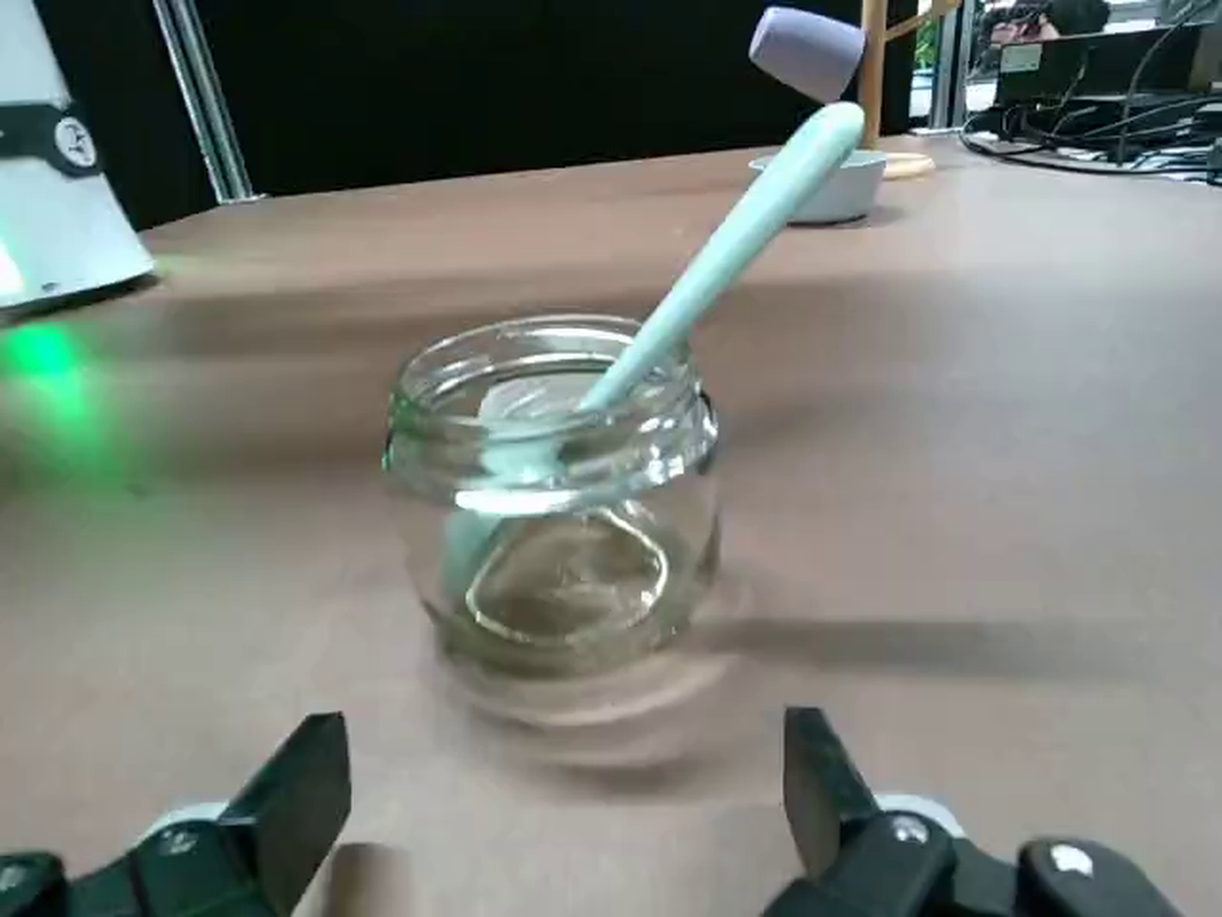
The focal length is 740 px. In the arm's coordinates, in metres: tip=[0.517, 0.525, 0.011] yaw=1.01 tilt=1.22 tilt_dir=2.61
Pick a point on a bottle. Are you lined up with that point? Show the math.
Bottle: at (554, 505)
Spot straight below the gripper: (578, 756)
Error right in the image ≈ 0.000 m
Error up in the image ≈ 0.022 m
Image right, in the arm's axes = (cos(yaw), sin(yaw)) = (cos(1.01), sin(1.01)) = (0.532, 0.847)
Image up, in the arm's axes = (-sin(yaw), cos(yaw)) = (-0.847, 0.532)
Move = error right × image right + error up × image up = 0.000 × (0.532, 0.847) + 0.022 × (-0.847, 0.532) = (-0.019, 0.012) m
Goal = tip + move = (0.517, 0.525) + (-0.019, 0.012) = (0.498, 0.537) m
Length of the move = √((-0.019)² + 0.012²) = 0.022 m
Lined up (within 0.02 m)? 0.022 ≥ 0.02, so no
